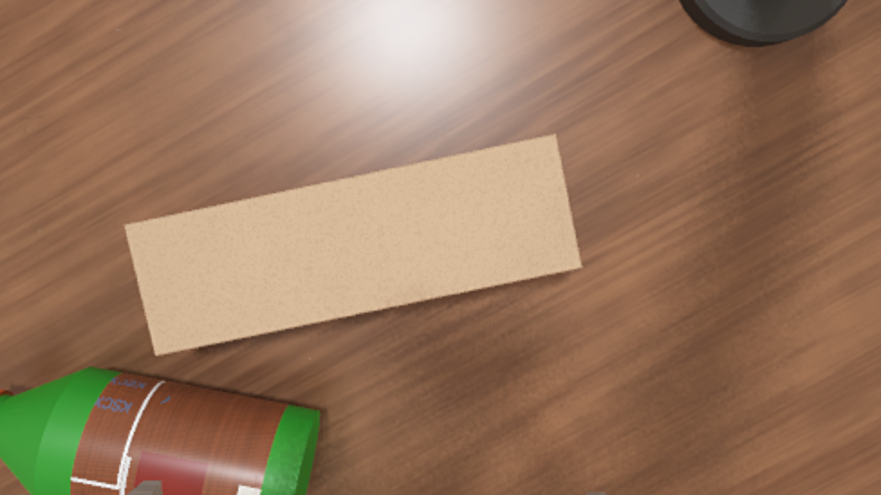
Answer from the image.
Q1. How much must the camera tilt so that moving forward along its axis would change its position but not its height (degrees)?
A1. 83

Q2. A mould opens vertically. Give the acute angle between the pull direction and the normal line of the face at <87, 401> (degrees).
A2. 53

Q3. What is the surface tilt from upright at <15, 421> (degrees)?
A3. 48

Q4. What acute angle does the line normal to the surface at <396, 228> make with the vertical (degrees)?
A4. 0

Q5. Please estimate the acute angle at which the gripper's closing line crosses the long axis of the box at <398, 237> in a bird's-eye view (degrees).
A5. 13

